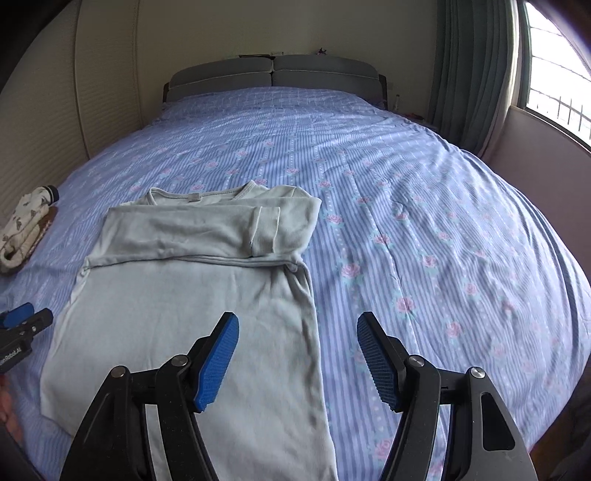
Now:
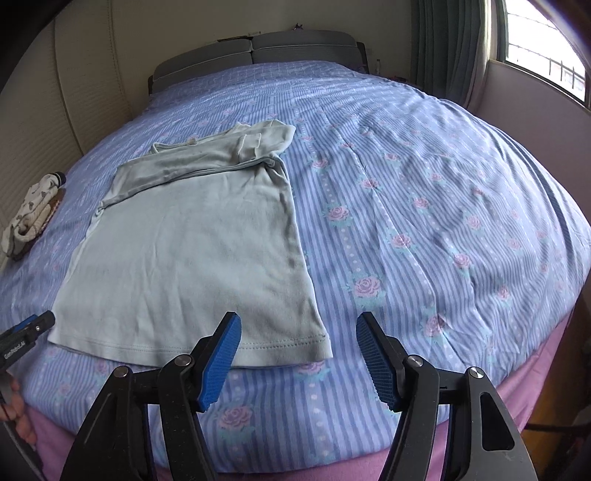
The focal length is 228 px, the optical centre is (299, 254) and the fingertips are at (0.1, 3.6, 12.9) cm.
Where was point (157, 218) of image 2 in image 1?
[151, 314]
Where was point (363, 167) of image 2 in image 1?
[399, 278]
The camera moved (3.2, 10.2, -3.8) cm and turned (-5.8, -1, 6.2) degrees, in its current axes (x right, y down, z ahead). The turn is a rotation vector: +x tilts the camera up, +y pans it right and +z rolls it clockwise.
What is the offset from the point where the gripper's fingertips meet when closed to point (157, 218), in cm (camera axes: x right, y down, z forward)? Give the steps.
In image 1: (151, 314)
Lens distortion: too large to triangulate
Depth ≈ 23.6 cm
Right of the camera ≈ -17.1 cm
Down from the camera ≈ -4.4 cm
Offset = (right, down, depth) − fingertips = (-17.1, -4.4, 23.6) − (0.1, 3.6, 12.9) = (-17.2, -8.0, 10.7) cm
Would closing now pinch that exact spot? no
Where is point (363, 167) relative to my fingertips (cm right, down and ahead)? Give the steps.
In image 1: (399, 278)
Lens distortion: too large to triangulate
Depth ≈ 26.6 cm
Right of the camera ≈ 8.2 cm
Down from the camera ≈ -11.1 cm
Offset = (right, down, depth) − fingertips = (8.2, -11.1, 26.6) − (0.1, 3.6, 12.9) = (8.1, -14.7, 13.7) cm
Would closing now pinch that exact spot? no
